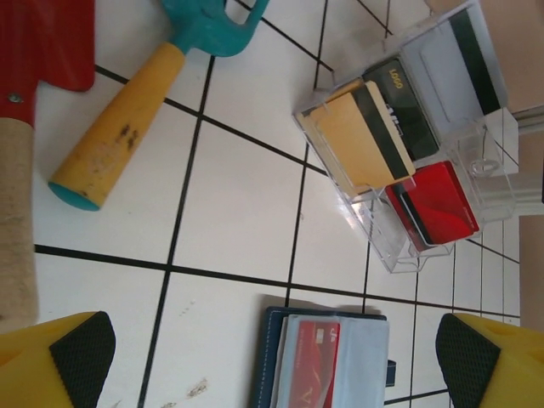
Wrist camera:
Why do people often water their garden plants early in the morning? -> The cooler air lets more water soak into the soil before it evaporates.
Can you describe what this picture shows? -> Hand tools with wooden and yellow handles, a clear holder with several cards, and an open card wallet lie on a white tiled surface, with yellow and black gripper fingers at the bottom corners.
please estimate depth for the tan card at pixel [361, 136]
Roughly is fine. Spell it out. -> Two hundred sixty-four millimetres.
Can you measure the point at [244, 135] to the point at [223, 133]? Roughly is fine. Spell it out. -> Eighteen millimetres.
Given 300 millimetres, is the point at pixel [127, 110] nearer the camera than that? Reply YES or NO. -> YES.
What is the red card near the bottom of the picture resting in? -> It is in an open wallet or card holder with a dark blue edge.
Estimate the distance from the camera to the point at [456, 75]. Roughly is fine. Spell it out. -> Two hundred sixty-four millimetres.
